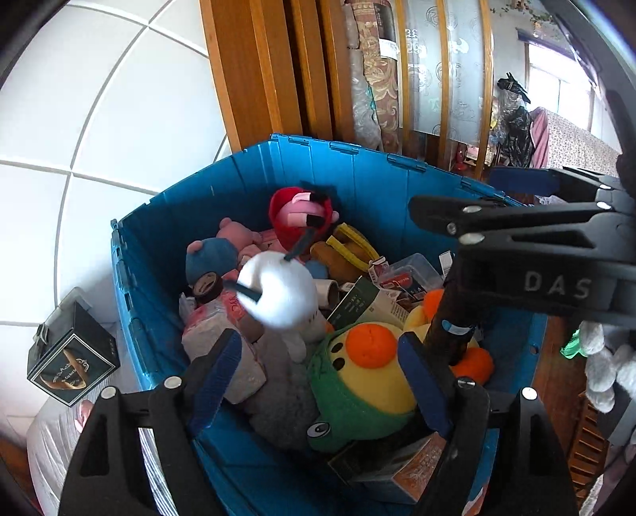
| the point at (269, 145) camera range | 0.49 m. |
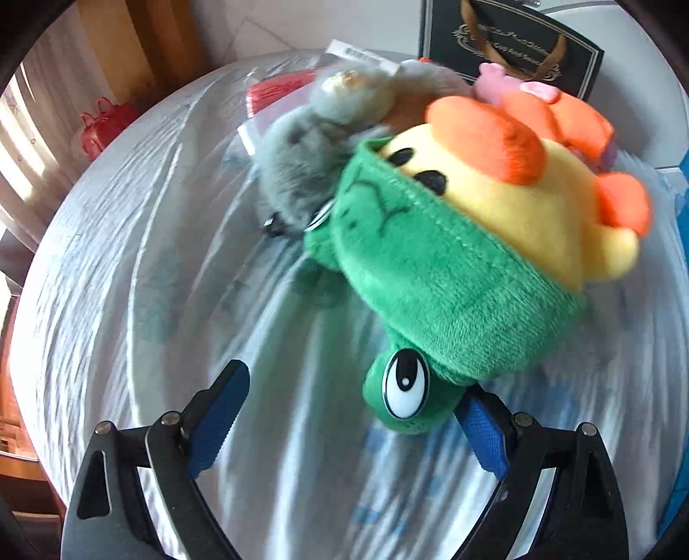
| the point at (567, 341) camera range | 0.12 m. |
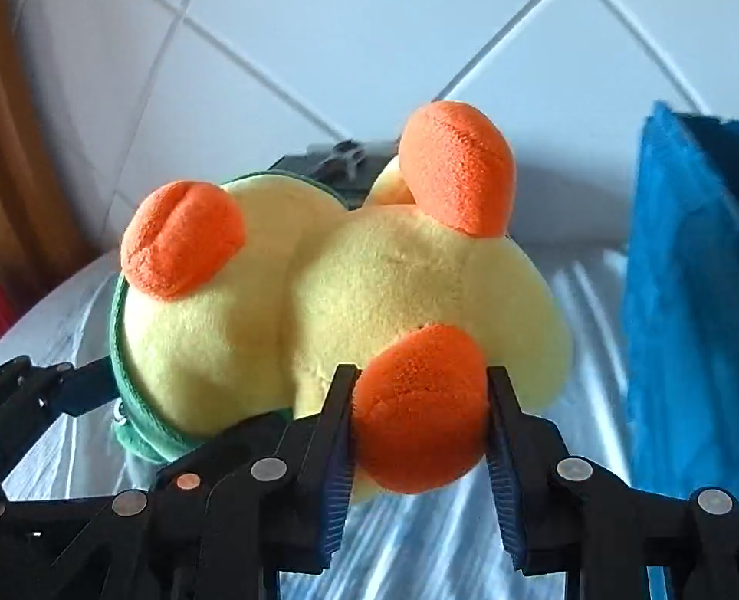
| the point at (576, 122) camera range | 0.58 m. |
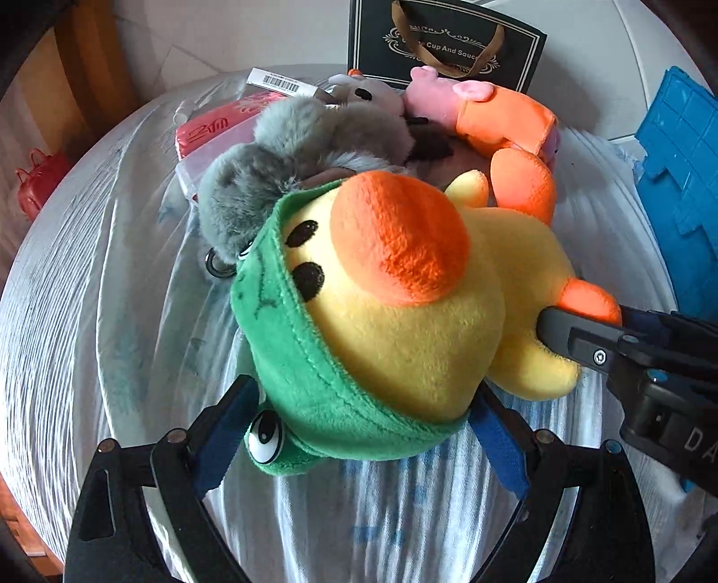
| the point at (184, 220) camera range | 0.19 m. |
